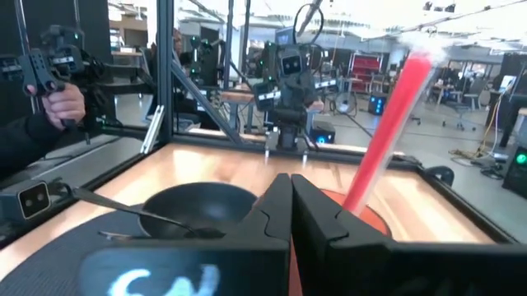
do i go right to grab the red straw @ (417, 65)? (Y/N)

Y.

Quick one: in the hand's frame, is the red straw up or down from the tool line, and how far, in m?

Up 0.051 meters.

